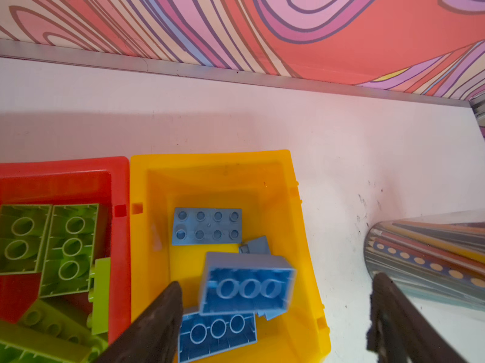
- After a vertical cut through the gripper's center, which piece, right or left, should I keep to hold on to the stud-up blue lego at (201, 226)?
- Left
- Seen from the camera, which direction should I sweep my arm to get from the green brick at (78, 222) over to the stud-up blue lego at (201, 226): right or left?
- Right
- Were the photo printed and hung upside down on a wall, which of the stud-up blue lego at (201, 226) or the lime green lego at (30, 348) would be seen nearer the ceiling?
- The lime green lego
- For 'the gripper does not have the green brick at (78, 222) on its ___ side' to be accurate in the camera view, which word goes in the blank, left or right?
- Right
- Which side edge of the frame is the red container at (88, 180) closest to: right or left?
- Left
